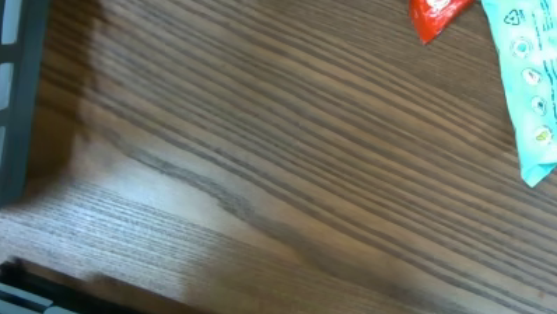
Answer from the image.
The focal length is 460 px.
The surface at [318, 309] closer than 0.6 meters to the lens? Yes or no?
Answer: yes
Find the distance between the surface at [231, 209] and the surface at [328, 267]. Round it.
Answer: approx. 0.08 meters
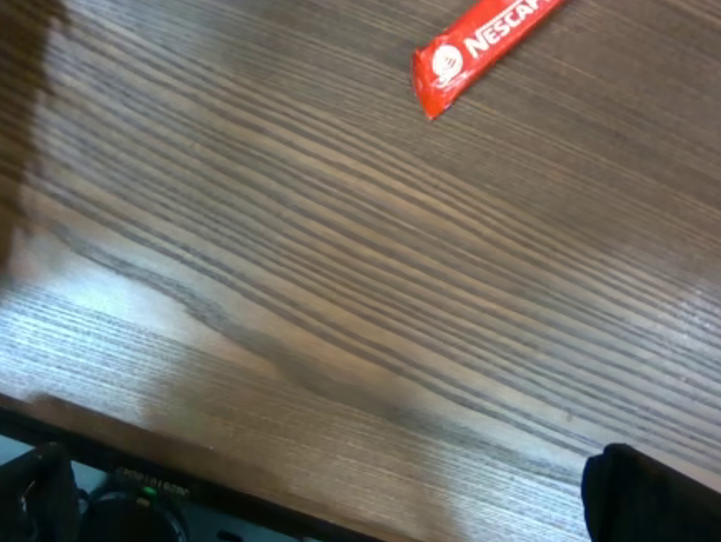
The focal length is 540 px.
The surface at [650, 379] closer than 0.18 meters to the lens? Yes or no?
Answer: no
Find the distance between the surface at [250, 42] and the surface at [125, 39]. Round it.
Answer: approx. 0.06 meters
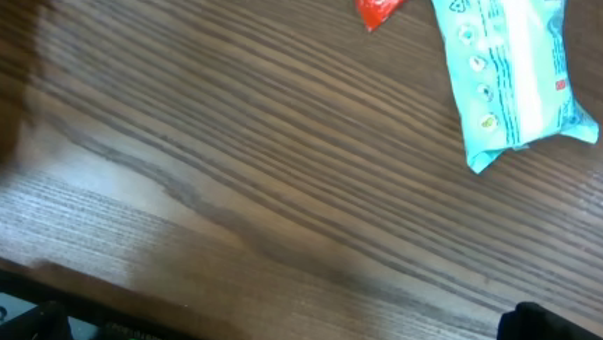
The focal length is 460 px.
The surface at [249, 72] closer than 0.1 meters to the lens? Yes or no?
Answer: no
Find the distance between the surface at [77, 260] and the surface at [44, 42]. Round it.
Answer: approx. 0.15 meters
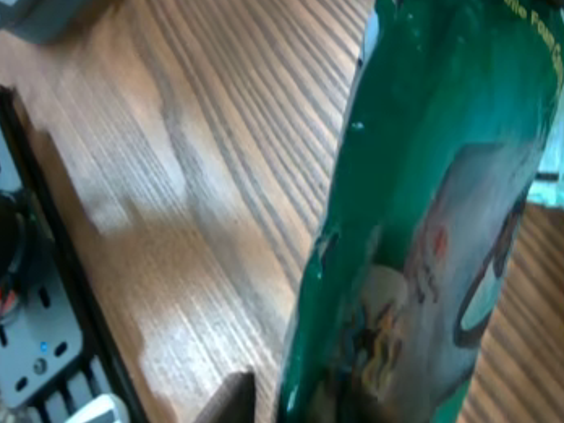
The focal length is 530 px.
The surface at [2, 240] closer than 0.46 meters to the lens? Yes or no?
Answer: yes
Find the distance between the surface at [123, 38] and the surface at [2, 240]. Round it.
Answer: approx. 0.16 meters
